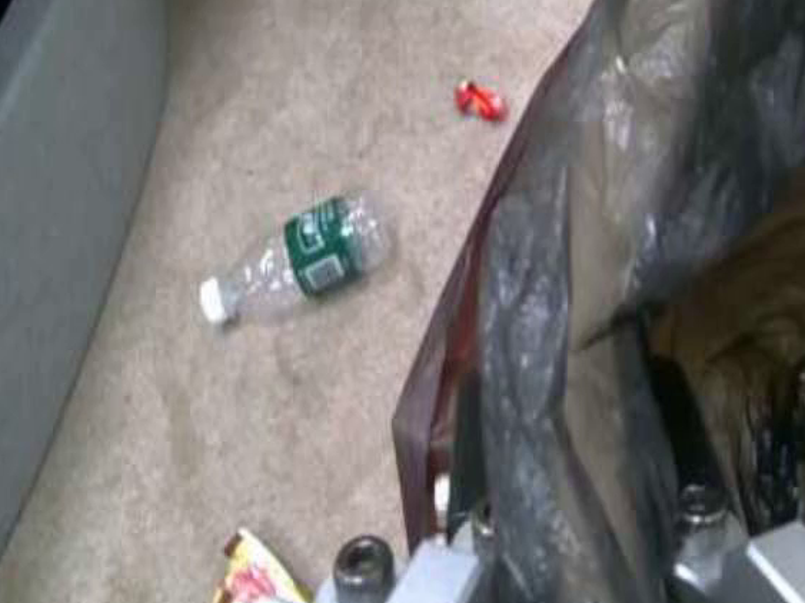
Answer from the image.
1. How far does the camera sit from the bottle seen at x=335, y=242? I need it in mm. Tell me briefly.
The bottle seen at x=335, y=242 appears at a camera distance of 686 mm.
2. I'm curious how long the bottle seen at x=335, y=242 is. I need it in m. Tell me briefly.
Taking its longest dimension, the bottle seen at x=335, y=242 measures about 0.187 m.
